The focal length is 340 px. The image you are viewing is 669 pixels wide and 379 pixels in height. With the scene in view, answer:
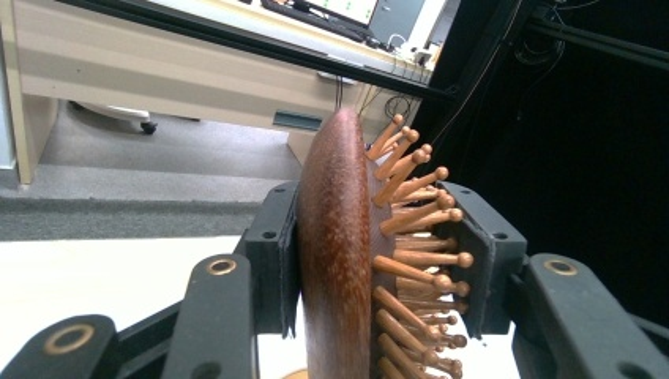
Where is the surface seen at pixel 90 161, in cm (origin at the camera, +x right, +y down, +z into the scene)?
(-98.3, -11.2, 136.5)

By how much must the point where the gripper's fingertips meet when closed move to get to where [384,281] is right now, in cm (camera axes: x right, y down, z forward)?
(0.3, 1.6, -2.8)

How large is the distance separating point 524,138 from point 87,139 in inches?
70.29

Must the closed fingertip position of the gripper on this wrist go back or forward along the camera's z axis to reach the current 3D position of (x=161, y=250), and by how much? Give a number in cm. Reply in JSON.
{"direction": "forward", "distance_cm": 23.1}

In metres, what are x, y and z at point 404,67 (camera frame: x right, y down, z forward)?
(0.295, -0.523, 1.458)

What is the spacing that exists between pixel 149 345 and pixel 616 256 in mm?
1293

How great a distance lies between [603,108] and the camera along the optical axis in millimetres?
1032

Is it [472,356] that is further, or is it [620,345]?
[472,356]

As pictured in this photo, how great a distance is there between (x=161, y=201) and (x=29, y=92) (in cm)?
51.5

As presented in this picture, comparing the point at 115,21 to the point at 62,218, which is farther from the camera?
the point at 62,218

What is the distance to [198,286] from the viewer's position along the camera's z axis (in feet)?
0.213

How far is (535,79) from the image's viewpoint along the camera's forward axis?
1223 mm

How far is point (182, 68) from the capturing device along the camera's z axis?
3.773ft

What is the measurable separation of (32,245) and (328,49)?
1152 millimetres

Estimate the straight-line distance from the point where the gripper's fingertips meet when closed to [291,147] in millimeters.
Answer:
1987

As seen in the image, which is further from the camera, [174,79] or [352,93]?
[352,93]

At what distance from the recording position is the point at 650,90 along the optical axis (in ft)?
3.041

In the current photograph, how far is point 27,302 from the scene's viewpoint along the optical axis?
25.2cm

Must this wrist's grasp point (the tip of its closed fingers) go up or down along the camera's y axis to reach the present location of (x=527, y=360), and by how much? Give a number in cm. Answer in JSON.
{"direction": "down", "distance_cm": 2.8}

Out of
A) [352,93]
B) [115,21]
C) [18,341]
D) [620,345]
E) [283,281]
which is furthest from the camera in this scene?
[352,93]

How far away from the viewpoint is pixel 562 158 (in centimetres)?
114.5

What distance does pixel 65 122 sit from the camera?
151.9cm

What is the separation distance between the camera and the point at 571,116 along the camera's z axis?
1118mm

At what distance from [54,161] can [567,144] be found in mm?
1849

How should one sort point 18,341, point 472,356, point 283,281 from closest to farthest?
point 283,281 < point 18,341 < point 472,356

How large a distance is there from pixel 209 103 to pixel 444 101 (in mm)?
867

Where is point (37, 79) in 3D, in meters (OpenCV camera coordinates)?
(-0.892, -0.329, 1.017)
